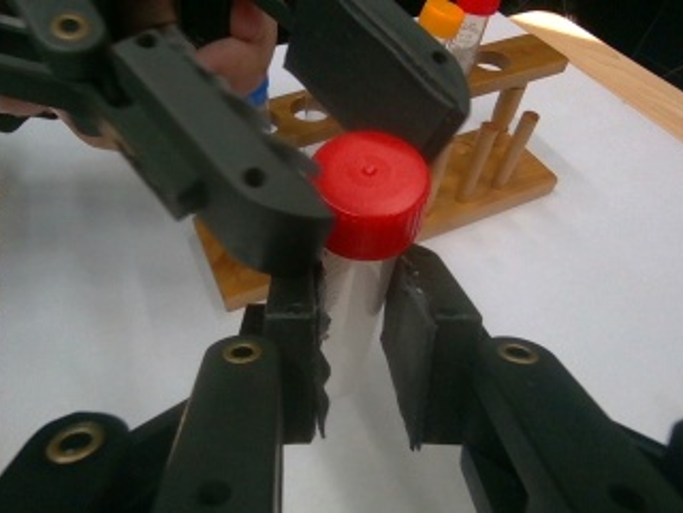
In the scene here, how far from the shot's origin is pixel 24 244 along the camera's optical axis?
0.284m

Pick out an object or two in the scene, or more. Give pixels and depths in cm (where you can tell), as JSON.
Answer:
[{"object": "cap", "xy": [368, 193], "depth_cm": 6.7}, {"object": "orange-capped tube", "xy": [440, 16]}]

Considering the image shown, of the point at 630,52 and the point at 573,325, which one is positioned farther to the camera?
the point at 630,52

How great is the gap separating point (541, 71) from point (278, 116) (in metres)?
0.163

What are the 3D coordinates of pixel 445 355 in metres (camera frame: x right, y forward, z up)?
(0.016, 0.076, -0.016)

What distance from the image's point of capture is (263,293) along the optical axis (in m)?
0.262

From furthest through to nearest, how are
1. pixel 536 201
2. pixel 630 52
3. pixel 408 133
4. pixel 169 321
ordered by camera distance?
pixel 630 52
pixel 536 201
pixel 169 321
pixel 408 133

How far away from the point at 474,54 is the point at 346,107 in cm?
19.6

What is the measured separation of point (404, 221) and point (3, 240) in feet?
1.034

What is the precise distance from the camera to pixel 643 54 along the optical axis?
128.9 cm

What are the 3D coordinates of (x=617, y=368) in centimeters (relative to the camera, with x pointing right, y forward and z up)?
(14.7, 25.8, -6.0)

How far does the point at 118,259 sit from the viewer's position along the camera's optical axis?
0.919ft

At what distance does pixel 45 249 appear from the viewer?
0.926ft

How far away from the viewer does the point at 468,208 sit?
0.305m

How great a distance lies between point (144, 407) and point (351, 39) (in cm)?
20.5

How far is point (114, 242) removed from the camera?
0.289 meters

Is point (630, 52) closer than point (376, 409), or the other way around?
point (376, 409)

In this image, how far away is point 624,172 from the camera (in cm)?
35.8
